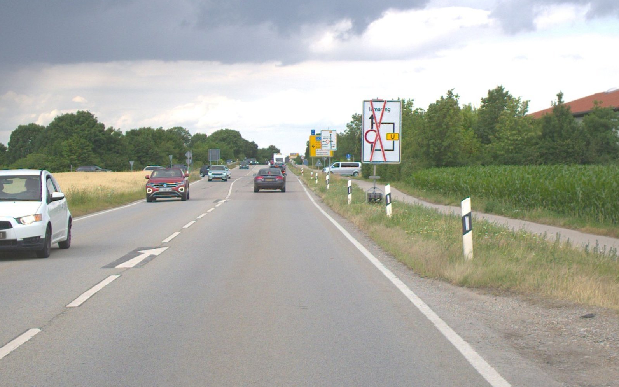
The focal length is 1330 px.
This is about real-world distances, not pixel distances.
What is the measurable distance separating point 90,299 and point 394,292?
3.59m

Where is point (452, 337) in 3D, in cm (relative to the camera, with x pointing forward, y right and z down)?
(1176, 126, 125)

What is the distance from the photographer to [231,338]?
1156cm

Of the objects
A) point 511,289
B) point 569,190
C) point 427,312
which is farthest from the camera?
point 569,190

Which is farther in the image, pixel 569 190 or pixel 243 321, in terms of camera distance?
pixel 569 190

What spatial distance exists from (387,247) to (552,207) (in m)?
17.3

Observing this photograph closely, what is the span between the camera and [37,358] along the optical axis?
10.4m

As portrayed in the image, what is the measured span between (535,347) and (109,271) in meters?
9.06

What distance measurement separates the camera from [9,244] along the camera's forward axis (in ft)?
73.9

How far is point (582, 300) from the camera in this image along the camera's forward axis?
13475 millimetres

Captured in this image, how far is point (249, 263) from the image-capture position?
803 inches

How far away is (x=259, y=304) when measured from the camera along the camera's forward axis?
47.3 feet

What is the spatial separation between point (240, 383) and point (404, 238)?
49.6ft

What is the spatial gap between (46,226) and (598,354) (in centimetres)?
1375

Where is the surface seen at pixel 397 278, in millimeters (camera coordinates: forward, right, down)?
(17698, 1170, 1122)

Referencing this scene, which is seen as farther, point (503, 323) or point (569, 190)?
point (569, 190)

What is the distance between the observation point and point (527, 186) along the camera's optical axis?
5015 centimetres

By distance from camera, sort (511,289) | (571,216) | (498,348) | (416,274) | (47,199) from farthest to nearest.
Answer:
(571,216)
(47,199)
(416,274)
(511,289)
(498,348)

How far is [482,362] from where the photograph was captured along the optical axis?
1028 cm

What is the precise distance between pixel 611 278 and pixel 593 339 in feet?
13.6

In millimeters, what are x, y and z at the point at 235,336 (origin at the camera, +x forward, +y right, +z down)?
(11684, -653, 1247)

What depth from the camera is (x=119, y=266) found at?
1980 cm

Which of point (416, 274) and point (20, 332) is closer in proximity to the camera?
point (20, 332)
